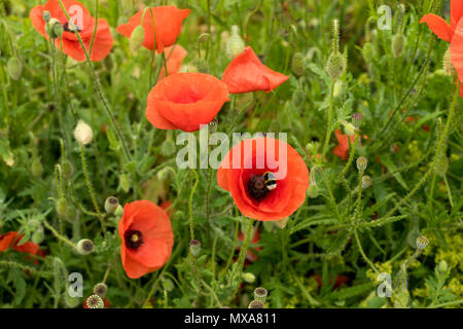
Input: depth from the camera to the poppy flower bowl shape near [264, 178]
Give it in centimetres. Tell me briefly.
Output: Close to 66.7 centimetres.
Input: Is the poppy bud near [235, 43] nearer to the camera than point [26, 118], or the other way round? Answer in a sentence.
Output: I'd say the poppy bud near [235, 43].
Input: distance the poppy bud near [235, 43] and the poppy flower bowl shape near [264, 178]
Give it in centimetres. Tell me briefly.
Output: Looks like 13.0 centimetres.
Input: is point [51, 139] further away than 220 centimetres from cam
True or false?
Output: false
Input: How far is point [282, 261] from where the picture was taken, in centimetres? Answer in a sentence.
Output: Its depth is about 80.0 centimetres.
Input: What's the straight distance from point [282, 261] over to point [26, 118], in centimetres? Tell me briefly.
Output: Estimated: 30.1 centimetres.
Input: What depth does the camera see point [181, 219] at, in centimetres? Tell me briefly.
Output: 79.3 centimetres.
